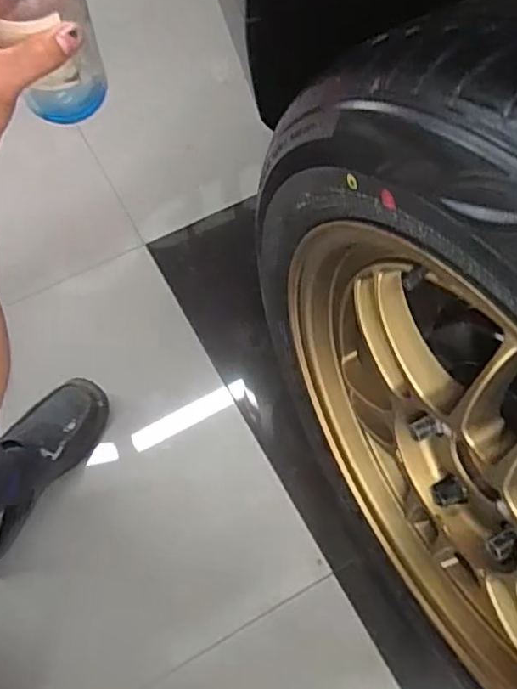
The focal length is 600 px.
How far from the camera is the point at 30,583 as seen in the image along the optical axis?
813 millimetres

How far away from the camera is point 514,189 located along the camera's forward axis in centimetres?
25.7

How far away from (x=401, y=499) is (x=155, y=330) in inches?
20.13

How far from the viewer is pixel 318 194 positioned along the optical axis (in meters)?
0.422

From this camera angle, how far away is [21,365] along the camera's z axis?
39.74 inches

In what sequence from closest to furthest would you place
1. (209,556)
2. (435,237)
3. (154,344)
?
(435,237)
(209,556)
(154,344)

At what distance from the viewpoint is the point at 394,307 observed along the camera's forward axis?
1.572 feet

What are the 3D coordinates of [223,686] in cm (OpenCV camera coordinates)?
(-4.4, 40.5, 74.1)

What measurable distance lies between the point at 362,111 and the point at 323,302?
259 millimetres

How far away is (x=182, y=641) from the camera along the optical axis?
754 millimetres

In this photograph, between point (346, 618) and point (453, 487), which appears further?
point (346, 618)

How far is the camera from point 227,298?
99.0cm

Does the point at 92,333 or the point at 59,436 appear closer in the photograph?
the point at 59,436

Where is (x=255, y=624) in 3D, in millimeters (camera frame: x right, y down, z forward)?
(-5, 341, 757)

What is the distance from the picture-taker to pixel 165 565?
0.829 m

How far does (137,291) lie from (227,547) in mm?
456

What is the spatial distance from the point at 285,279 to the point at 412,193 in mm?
294

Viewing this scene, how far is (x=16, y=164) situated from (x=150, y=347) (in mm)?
1248

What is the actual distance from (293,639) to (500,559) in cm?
34.7

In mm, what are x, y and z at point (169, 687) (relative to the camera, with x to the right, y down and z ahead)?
(-107, 402, 730)

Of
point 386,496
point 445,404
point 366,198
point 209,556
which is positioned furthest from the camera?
point 209,556

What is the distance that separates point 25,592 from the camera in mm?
803

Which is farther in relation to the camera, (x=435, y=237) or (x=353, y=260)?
(x=353, y=260)
